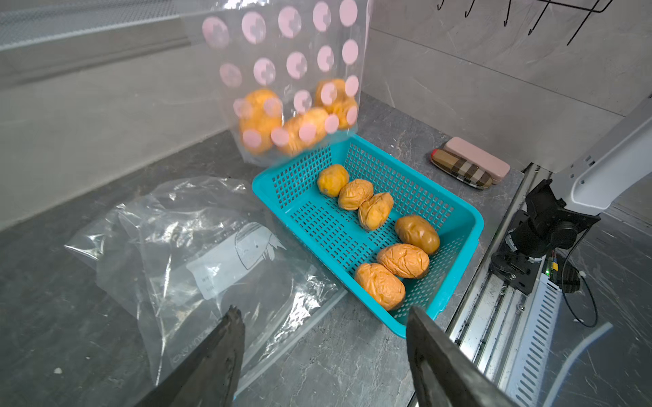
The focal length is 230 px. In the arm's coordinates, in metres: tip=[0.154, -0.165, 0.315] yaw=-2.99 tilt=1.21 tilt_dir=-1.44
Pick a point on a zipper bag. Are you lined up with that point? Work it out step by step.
Zipper bag: at (289, 70)
Going straight down, the gripper lands at: (314, 389)
Error right in the picture ≈ -0.047 m
Error up in the picture ≈ 0.284 m
Picture right, in the arm's axes = (cos(yaw), sin(yaw)) = (cos(-2.99), sin(-2.99)) = (-0.989, -0.151)
Picture up, in the arm's axes = (-sin(yaw), cos(yaw)) = (0.151, -0.989)
Move = error right * picture right + error up * picture up = -0.047 * (-0.989, -0.151) + 0.284 * (0.151, -0.989) = (0.089, -0.274) m
Goal = tip + move = (0.154, -0.165) + (0.089, -0.274) = (0.243, -0.439) m
Distance to move = sqrt(0.089^2 + (-0.274)^2) = 0.288 m
Lined up (within 0.02 m)? 0.288 >= 0.02, so no
